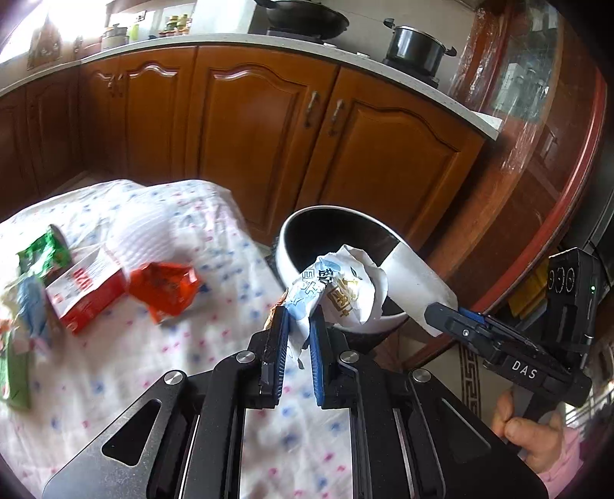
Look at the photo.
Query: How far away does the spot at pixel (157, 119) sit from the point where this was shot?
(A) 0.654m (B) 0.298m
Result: (A) 0.654m
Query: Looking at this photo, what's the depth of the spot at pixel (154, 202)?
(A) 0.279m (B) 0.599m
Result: (A) 0.279m
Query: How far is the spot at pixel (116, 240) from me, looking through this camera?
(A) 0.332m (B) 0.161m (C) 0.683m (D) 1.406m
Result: (B) 0.161m
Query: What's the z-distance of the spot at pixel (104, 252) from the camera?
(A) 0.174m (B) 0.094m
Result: (A) 0.174m
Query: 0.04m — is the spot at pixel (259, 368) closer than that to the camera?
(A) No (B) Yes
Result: (A) No
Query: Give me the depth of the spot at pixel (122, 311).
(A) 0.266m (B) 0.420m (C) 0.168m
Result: (C) 0.168m
